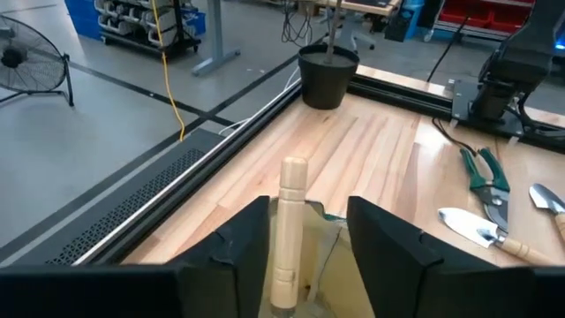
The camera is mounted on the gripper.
- Should the hand be moved left or right to match up with the wooden tool handle at (513, 246)?
- Right
- Along the approach axis only, how far from the fingertips to the wooden tool handle at (513, 246)? Give it in centimetres.
- 19.2 cm
- Based on the hand-eye camera, up or down to aim at the wooden tool handle at (513, 246)?
- Down
